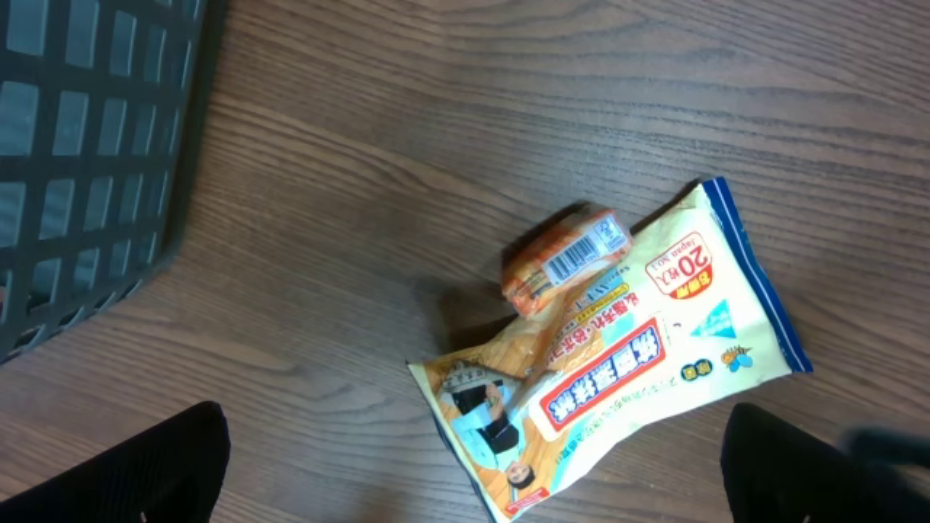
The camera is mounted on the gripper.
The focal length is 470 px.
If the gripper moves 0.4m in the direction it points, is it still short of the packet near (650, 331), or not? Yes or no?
no
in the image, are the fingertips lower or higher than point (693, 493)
higher
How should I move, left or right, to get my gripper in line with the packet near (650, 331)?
right
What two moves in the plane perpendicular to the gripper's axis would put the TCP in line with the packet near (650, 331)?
0.109m right; 0.088m down
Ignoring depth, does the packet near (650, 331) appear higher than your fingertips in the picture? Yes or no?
yes
